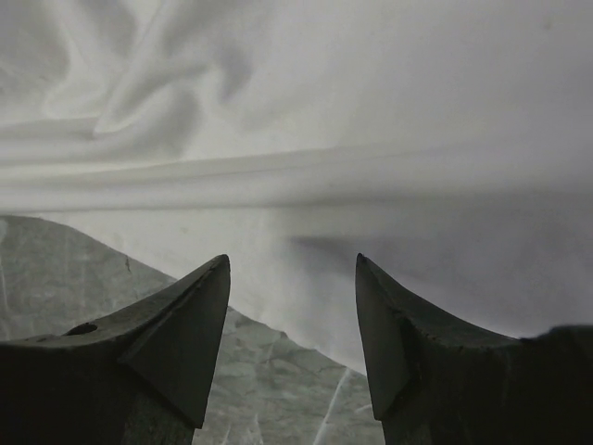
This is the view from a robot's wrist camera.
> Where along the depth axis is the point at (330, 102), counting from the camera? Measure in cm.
14.8
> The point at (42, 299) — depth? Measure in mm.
265
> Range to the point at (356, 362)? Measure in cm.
18.2
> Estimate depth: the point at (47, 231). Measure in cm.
23.9
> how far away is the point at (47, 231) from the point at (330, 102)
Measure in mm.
210
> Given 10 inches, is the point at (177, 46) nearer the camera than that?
yes
